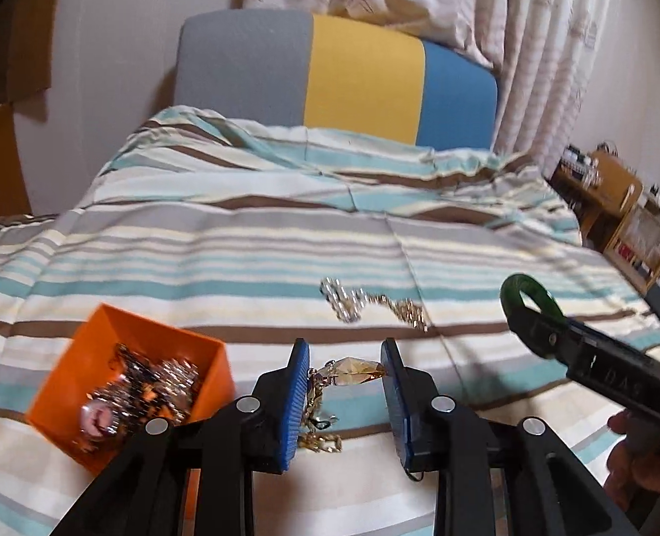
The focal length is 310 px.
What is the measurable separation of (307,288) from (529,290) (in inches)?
7.70

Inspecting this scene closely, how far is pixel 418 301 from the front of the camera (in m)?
0.31

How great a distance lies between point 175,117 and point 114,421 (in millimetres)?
747

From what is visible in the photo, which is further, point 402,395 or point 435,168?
point 435,168

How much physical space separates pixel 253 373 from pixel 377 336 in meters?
0.11

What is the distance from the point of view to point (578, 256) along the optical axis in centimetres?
47.4

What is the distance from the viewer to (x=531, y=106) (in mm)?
1002

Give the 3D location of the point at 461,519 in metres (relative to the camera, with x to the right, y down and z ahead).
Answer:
(0.022, 0.044, 0.036)

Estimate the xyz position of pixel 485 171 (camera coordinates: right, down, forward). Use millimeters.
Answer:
(529, -335, 916)

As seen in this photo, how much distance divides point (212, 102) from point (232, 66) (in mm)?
115

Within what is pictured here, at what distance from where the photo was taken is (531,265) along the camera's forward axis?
0.41m

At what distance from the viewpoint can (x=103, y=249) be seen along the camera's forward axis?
0.872 ft

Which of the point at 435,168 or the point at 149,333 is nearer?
the point at 149,333

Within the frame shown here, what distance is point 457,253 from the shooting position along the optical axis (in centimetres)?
38.6

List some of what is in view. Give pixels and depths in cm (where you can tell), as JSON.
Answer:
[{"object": "gold pendant necklace", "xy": [353, 371]}, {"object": "orange bin", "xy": [73, 366]}, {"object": "striped bedspread", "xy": [196, 249], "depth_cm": 30.1}]

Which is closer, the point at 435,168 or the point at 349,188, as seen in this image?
the point at 349,188

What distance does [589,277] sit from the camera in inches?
15.49

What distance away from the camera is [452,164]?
36.62 inches
